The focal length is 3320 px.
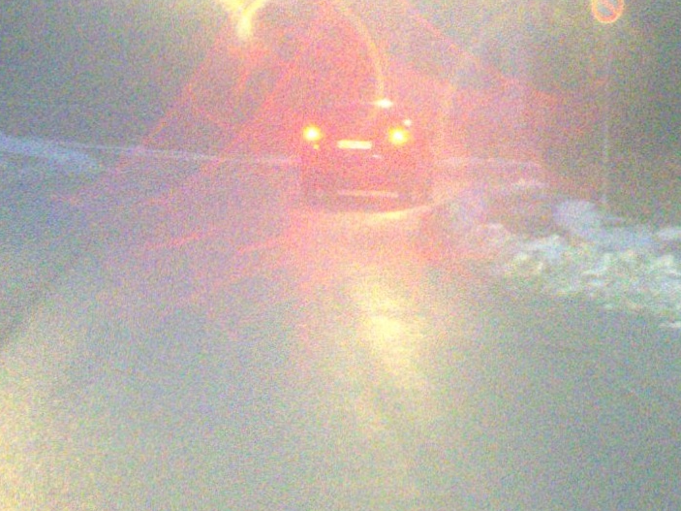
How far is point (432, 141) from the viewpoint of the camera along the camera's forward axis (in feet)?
161

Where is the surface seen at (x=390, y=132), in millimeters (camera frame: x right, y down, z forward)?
(747, -1805, 48891)

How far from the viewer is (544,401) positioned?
17.6m

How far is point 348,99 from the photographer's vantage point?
1933 inches

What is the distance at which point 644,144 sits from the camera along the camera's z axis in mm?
35882

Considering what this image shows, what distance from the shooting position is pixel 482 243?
31649 millimetres

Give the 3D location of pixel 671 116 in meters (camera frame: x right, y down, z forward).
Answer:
(3.58, -1.49, 35.80)

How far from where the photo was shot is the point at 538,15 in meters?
35.6

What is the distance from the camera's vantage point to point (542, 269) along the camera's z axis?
2746 centimetres

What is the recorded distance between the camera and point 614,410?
17.0m

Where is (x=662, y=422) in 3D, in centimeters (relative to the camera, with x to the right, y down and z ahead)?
(155, 80, 1603)

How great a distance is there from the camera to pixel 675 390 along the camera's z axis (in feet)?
59.2
